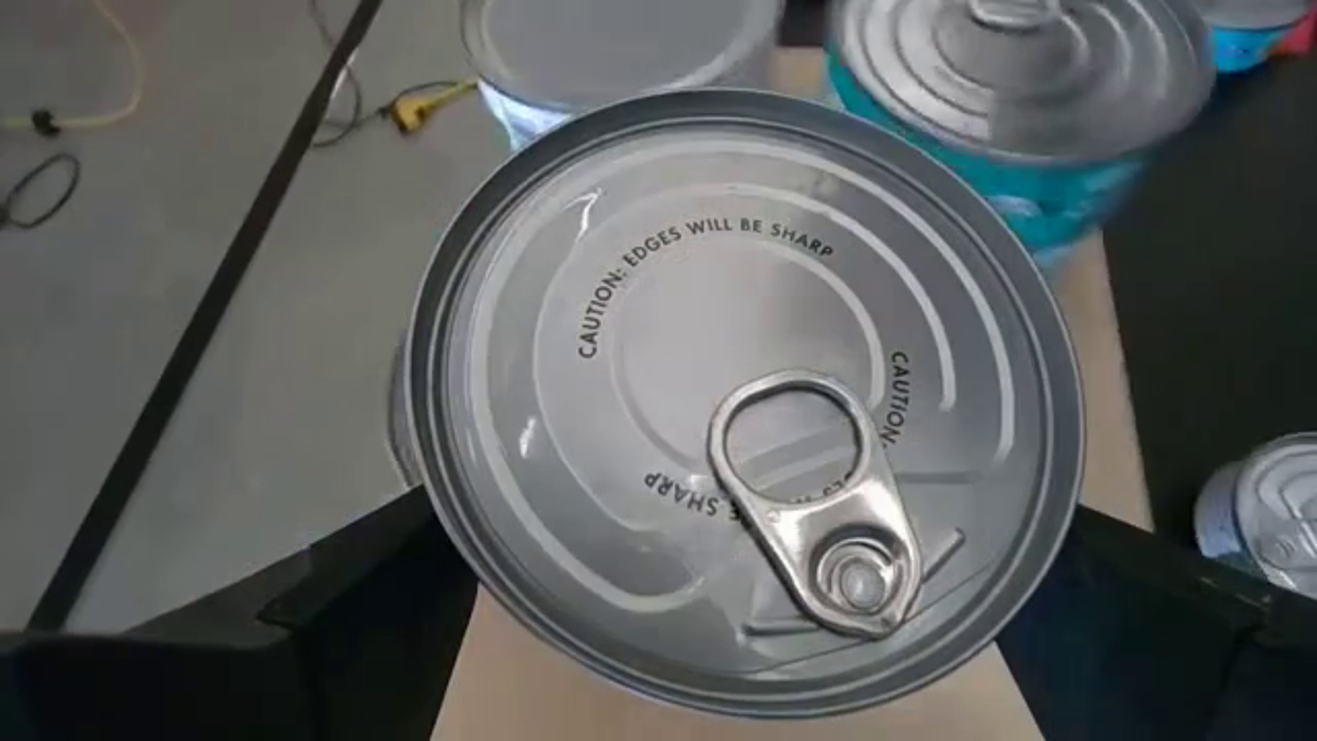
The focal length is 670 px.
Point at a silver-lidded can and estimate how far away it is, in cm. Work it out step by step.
Position in the image: (752, 392)
Endpoints: (457, 218), (1032, 588)
Apparent span = √((1032 − 457)² + (588 − 218)²) = 684 px
Actual span ≈ 8.3 cm
Distance = focal length × actual span ÷ apparent span = 670 × 8.3 ÷ 684 = 8.1 cm
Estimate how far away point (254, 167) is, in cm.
144.5
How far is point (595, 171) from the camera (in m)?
0.091
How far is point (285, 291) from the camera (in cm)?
131.5
